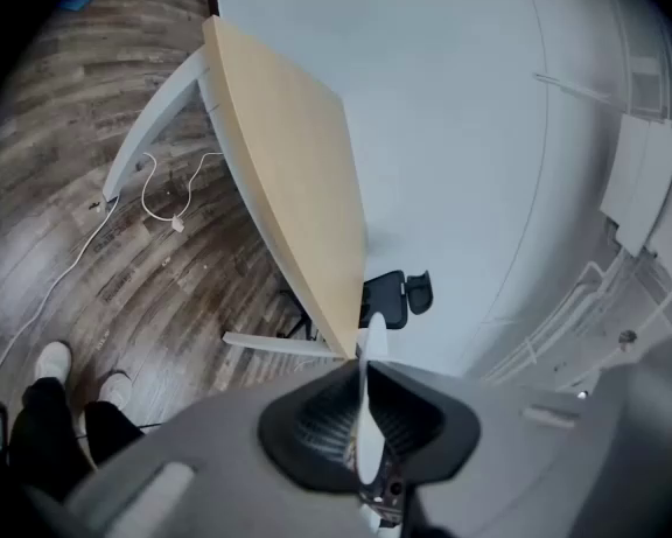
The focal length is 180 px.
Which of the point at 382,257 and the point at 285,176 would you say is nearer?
the point at 285,176

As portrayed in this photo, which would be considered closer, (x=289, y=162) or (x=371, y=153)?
(x=289, y=162)

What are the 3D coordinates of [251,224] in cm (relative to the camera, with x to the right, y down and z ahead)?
(-60.0, -31.5, 118.6)

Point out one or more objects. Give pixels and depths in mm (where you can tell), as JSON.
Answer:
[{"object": "table", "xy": [292, 177], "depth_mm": 388}, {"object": "plate", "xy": [377, 336]}]

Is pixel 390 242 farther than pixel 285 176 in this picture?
Yes

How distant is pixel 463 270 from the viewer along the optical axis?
1487 millimetres

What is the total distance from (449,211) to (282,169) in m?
1.291

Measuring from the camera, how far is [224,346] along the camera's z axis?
2.967 ft

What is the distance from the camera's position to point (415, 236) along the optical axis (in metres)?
1.358

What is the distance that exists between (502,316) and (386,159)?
8.540ft

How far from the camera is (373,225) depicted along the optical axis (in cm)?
137.0

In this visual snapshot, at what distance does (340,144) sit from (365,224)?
2.289ft

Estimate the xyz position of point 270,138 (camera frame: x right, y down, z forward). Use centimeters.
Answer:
(-13.4, -25.8, 29.9)

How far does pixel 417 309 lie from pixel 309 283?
91.2 cm

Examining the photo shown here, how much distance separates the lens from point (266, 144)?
0.954 feet

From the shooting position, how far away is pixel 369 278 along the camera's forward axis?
5.809 feet

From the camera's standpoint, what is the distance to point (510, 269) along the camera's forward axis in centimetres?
133.7

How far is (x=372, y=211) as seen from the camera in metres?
1.291
